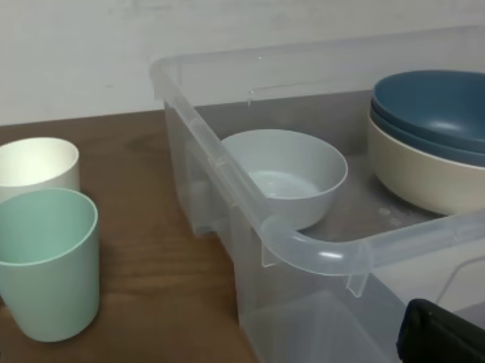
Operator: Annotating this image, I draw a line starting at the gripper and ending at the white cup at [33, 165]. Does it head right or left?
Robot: Left
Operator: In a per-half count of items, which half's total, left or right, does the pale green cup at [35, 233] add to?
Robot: Left
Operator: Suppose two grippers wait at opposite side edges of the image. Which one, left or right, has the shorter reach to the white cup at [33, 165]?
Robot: Left
